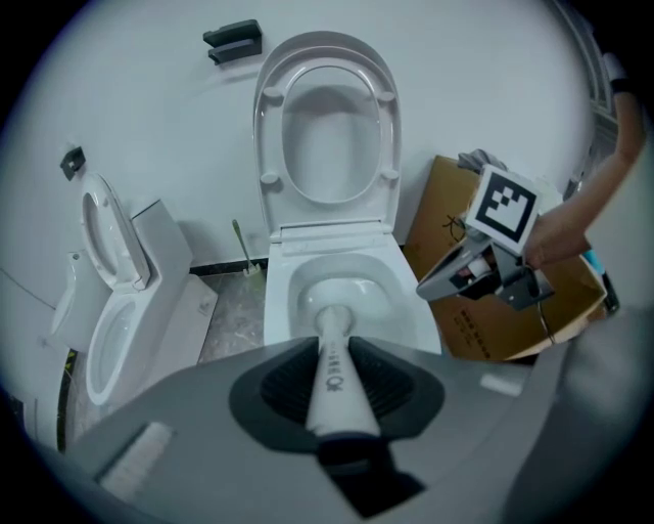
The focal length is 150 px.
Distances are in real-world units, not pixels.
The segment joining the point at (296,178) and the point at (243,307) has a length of 707 mm.
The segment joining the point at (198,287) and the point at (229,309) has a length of 204 mm.
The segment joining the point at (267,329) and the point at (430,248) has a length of 801 mm.
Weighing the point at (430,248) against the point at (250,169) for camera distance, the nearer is the point at (250,169).
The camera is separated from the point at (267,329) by 271 mm.
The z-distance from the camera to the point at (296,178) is 388 mm.
